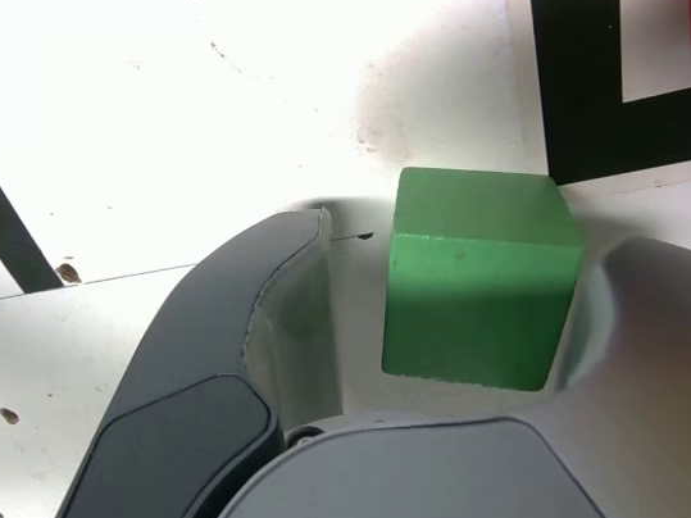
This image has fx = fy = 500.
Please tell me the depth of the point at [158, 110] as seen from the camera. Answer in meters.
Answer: 0.142 m
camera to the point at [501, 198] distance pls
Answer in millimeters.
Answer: 121 mm
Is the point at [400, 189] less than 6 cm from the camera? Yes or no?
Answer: No
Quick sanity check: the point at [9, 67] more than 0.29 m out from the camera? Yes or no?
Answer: No
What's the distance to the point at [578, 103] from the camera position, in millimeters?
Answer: 124 mm
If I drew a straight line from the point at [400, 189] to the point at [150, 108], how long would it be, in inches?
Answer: 3.0 in
